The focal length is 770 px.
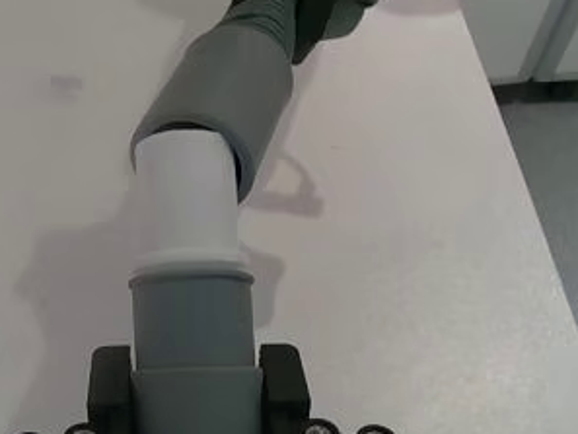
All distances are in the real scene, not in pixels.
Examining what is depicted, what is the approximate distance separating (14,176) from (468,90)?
0.233m

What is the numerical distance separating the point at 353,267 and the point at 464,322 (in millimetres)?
51

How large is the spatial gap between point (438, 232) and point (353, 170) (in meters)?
0.050

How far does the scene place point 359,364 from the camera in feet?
1.019

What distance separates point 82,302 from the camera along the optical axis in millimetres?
315

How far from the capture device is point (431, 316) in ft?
1.078

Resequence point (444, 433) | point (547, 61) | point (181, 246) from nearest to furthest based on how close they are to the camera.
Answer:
point (181, 246) → point (444, 433) → point (547, 61)

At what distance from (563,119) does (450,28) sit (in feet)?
4.308

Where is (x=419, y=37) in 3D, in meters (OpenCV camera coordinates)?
(0.069, -0.096, 0.440)

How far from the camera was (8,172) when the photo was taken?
356mm

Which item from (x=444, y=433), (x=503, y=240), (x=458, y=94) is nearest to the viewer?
(x=444, y=433)

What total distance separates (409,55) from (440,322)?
0.166 m

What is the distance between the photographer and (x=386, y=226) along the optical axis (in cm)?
35.5

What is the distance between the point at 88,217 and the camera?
1.131 feet

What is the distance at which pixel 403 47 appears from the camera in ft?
1.425

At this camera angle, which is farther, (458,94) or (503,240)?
(458,94)

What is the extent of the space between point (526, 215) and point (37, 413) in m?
0.232

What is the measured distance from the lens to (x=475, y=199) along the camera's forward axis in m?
0.370

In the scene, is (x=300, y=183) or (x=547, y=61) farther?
(x=547, y=61)

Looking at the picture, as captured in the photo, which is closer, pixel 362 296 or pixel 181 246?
pixel 181 246

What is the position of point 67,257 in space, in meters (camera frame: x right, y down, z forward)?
(-0.098, 0.018, 0.329)

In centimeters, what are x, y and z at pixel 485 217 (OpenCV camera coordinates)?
(8.7, 0.1, 36.4)

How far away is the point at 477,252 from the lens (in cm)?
35.1
